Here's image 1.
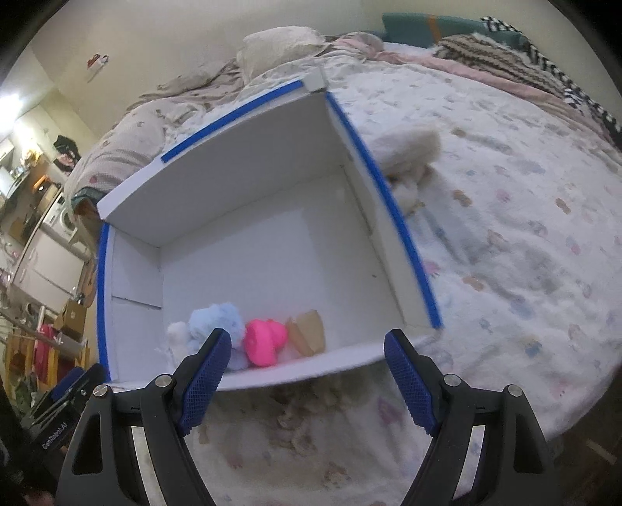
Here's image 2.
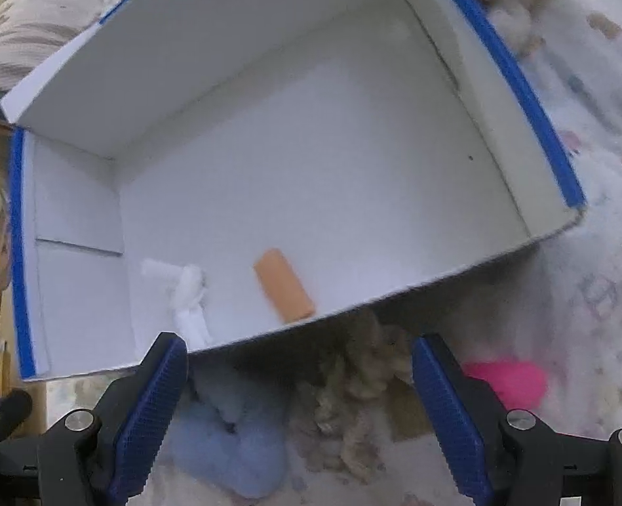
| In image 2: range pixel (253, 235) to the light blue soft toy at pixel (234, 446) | 14.7 cm |
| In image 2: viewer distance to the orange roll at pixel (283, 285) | 26.8 cm |
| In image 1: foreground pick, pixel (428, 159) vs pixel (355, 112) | pixel (428, 159) |
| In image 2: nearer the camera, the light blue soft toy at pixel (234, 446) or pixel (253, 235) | the light blue soft toy at pixel (234, 446) |
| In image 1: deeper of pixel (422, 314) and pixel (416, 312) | pixel (416, 312) |
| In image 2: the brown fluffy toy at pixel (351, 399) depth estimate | 21.8 cm |
